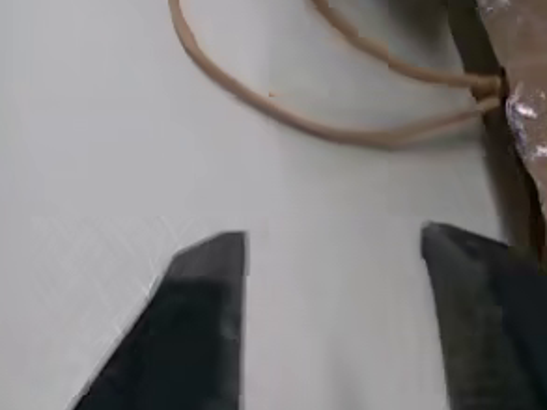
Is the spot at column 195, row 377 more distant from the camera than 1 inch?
yes
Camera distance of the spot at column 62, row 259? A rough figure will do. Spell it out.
seven inches
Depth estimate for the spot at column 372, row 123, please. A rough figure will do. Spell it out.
eight inches
